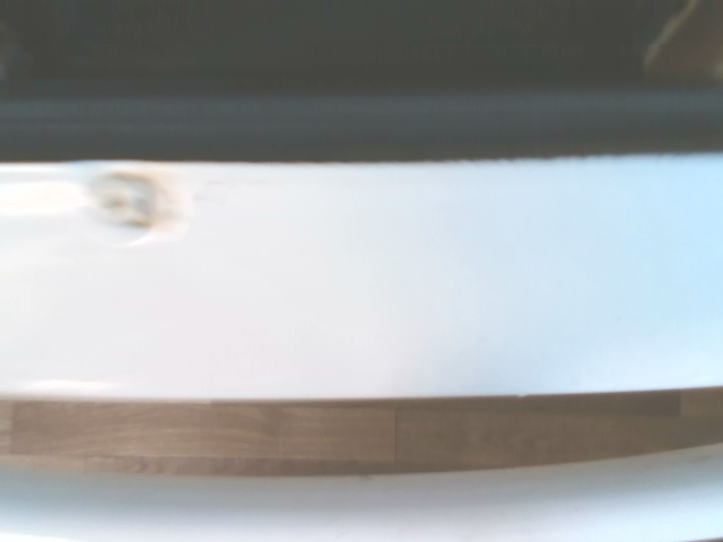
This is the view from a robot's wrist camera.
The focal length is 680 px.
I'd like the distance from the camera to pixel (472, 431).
approximately 83.6 cm
